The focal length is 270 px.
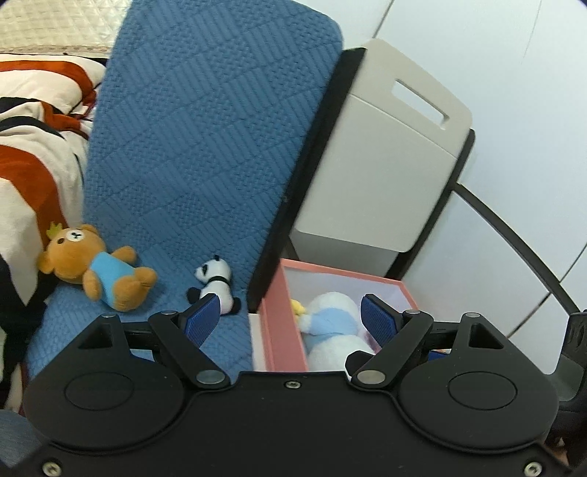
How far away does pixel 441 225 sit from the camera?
65.2 centimetres

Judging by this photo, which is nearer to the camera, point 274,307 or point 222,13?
point 222,13

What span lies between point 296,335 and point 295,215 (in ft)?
0.628

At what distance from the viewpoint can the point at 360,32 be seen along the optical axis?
95.5 cm

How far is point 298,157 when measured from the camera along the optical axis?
17.10 inches

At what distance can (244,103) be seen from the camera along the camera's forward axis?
0.393 metres

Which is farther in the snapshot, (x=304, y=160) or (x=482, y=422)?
(x=304, y=160)

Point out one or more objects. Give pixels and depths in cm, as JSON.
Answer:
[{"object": "snowman", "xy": [330, 323], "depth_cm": 43.5}, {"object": "panda", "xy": [215, 281], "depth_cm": 48.2}, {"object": "box", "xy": [283, 316], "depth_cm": 42.8}, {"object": "bear", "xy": [94, 265], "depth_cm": 36.2}]

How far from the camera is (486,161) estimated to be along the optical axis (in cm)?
54.9

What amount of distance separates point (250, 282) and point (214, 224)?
0.454 ft

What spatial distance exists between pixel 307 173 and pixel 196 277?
299mm

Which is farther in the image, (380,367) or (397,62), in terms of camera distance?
(397,62)

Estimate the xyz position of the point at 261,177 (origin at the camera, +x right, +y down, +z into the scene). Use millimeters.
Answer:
(-53, -88, 452)

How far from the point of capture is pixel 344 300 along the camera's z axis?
1.582ft

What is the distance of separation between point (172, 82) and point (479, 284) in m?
0.736

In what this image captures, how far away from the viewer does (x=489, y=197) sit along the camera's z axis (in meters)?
0.538

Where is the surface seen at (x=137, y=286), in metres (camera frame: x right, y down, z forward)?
(-0.238, 0.085, 0.366)

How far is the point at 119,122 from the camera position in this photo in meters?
0.356
